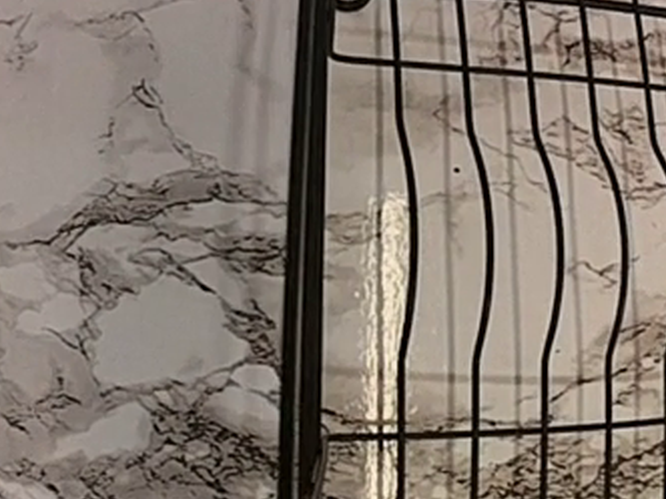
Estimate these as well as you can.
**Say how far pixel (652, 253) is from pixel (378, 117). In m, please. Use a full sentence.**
Pixel (378, 117) lies at a distance from pixel (652, 253) of about 0.127 metres.

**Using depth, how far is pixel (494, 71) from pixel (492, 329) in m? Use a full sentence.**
The distance from pixel (494, 71) to pixel (492, 329) is 0.102 metres.

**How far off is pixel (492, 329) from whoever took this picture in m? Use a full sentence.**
Along the camera's viewing axis, pixel (492, 329) is 0.252 metres out.

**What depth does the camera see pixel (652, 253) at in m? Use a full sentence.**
The camera sees pixel (652, 253) at a depth of 0.261 metres.

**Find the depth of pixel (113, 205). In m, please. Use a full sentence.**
The distance from the camera to pixel (113, 205) comes out to 0.251 metres.

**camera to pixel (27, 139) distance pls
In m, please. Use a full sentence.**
The depth of pixel (27, 139) is 0.253 metres.

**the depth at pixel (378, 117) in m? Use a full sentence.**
The depth of pixel (378, 117) is 0.262 metres.

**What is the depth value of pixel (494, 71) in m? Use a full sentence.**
The image puts pixel (494, 71) at a depth of 0.259 metres.

